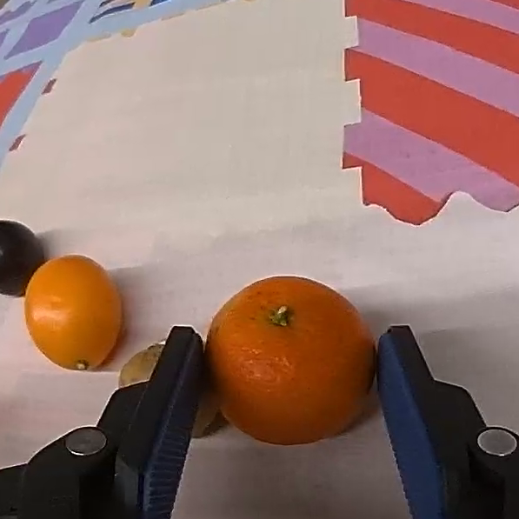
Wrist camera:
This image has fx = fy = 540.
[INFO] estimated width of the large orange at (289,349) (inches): 1.4
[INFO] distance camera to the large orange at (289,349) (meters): 0.108
